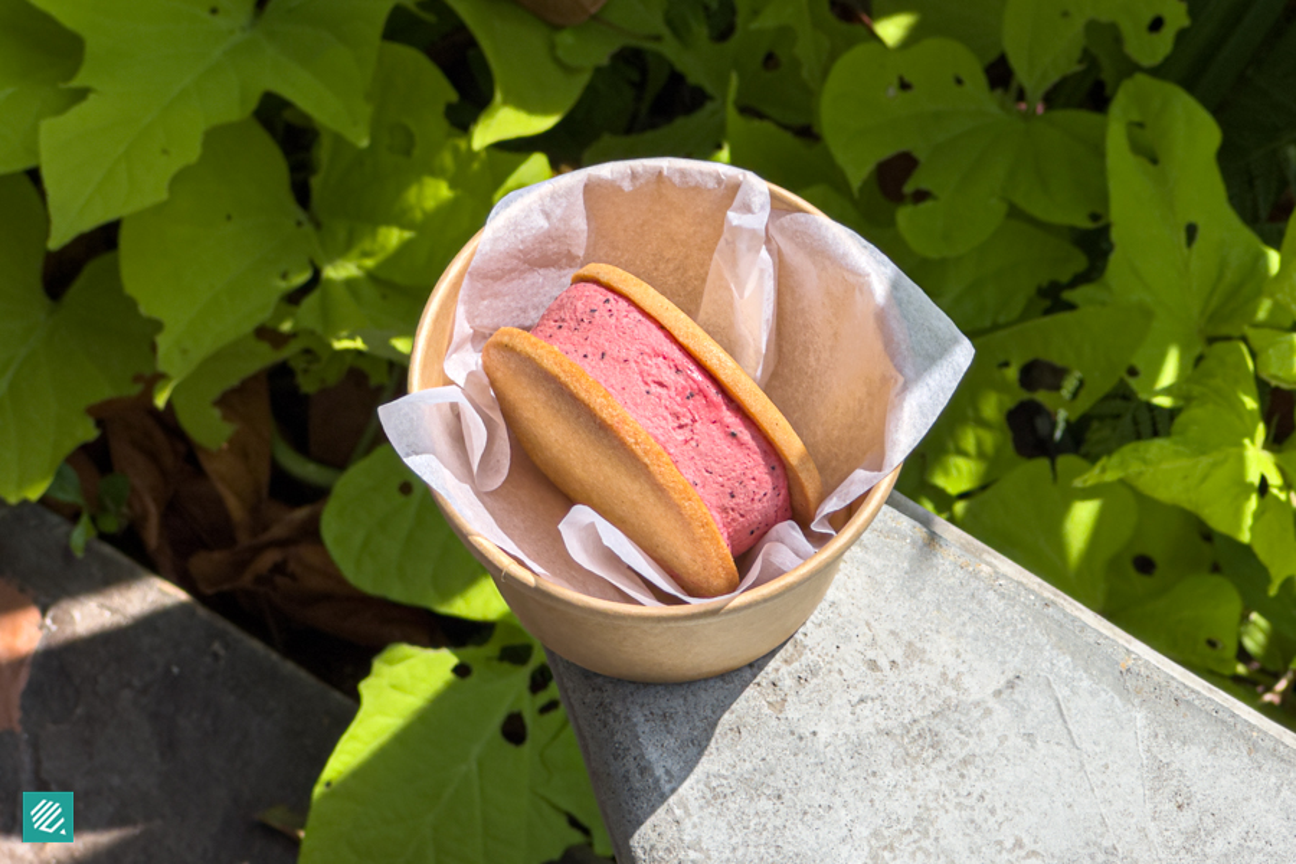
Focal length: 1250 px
dist the pink ice cream located at (676, 406) to the bowl rim located at (598, 604)?
1. 10 mm
2. 103 mm
3. 22 mm
4. 48 mm
4
From where this photo was taken, how far away is the round cookie located at (630, 450)?
1. 140 mm
2. 886 mm
3. 479 mm
4. 259 mm
4
Where along the depth axis is the pink ice cream located at (676, 406), counting from the camera?
1. 555 mm
2. 274 mm
3. 193 mm
4. 390 mm
2
i need the depth for pixel (1227, 490)
1. 1371 mm
2. 719 mm
3. 197 mm
4. 376 mm
4
Find the depth of the bowl rim located at (598, 604).
1. 454 mm
2. 255 mm
2
